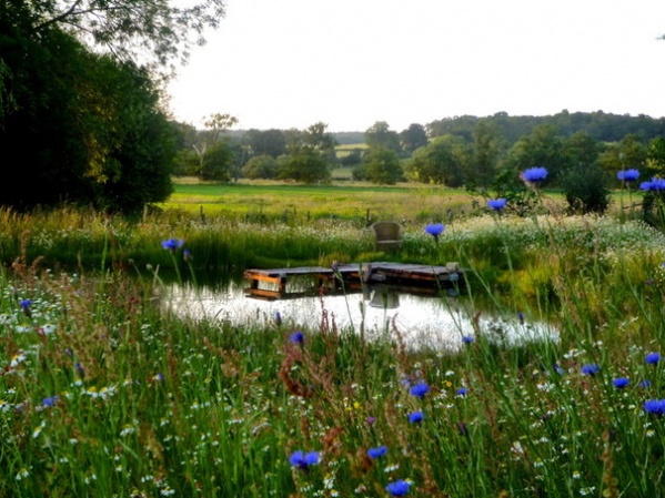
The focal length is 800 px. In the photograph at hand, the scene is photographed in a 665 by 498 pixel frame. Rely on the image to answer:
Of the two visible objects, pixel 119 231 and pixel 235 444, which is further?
pixel 119 231

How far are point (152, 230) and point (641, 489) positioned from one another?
16.4 m

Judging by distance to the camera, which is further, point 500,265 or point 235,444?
point 500,265

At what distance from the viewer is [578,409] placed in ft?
9.43

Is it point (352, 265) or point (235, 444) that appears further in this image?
point (352, 265)

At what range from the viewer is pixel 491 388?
8.62 feet

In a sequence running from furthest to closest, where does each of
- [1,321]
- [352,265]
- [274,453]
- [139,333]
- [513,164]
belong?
1. [513,164]
2. [352,265]
3. [139,333]
4. [1,321]
5. [274,453]

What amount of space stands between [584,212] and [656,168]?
7.61ft

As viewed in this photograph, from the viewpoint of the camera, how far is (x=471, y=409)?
3327 millimetres

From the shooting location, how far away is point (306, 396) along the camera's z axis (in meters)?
2.20

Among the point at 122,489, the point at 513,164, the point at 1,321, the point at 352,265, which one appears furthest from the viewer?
the point at 513,164

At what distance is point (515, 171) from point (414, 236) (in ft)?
10.3

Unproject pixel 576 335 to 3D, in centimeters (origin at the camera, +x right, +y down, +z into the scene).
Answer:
(63, 22, 207)

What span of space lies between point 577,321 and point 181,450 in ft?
4.49

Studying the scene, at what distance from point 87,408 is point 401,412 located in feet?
3.76

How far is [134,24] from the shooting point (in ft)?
73.3

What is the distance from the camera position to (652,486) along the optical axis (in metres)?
2.03

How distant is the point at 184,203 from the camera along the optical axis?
43.6 m

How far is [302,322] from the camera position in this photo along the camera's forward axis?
9.11 meters

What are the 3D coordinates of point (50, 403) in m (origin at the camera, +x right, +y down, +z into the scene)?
(-0.86, 0.47, 2.43)

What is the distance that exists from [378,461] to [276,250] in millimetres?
15773

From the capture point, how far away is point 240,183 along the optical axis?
7606cm

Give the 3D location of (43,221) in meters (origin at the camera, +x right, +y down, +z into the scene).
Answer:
(-6.15, -0.59, 17.04)
